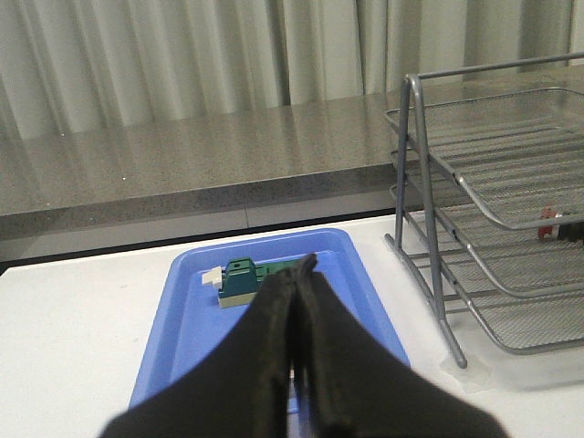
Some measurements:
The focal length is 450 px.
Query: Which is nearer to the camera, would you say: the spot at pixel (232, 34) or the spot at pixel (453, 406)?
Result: the spot at pixel (453, 406)
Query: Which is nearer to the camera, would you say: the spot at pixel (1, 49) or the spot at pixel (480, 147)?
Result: the spot at pixel (480, 147)
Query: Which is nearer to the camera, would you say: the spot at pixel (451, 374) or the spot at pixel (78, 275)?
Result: the spot at pixel (451, 374)
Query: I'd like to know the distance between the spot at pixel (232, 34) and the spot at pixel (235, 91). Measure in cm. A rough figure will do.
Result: around 15 centimeters
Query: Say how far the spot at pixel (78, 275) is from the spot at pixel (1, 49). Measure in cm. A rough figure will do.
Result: around 77 centimeters
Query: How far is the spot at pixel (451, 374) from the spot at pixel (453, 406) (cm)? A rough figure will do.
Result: around 42 centimeters
